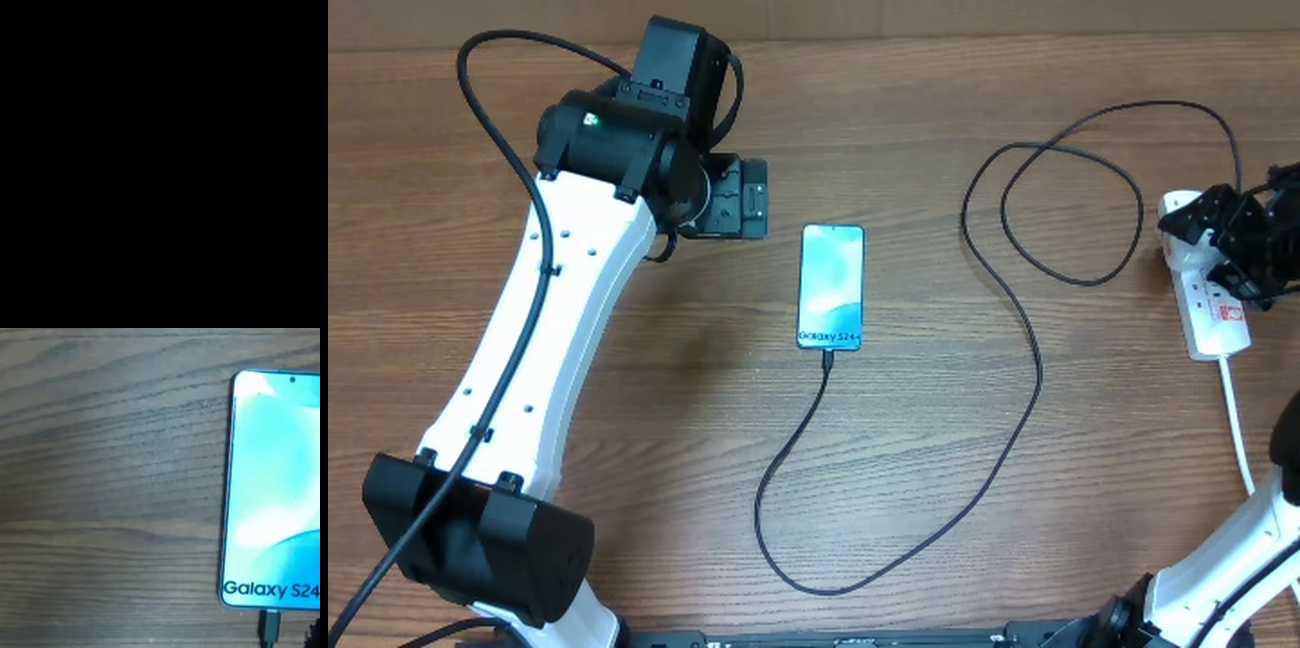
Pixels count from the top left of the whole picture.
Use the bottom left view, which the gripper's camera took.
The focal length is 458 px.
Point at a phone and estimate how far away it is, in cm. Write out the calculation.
Position in the image: (286, 491)
Edges: (274, 608), (292, 371)
Span in the image = sqrt((292 - 274)**2 + (608 - 371)**2) = 238 px
Physical span ~ 15.7 cm
Distance = focal length * physical span / span in the image = 458 * 15.7 / 238 = 30.2 cm
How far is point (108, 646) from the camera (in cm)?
31.6
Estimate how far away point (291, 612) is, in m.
0.315
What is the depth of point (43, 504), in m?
0.308
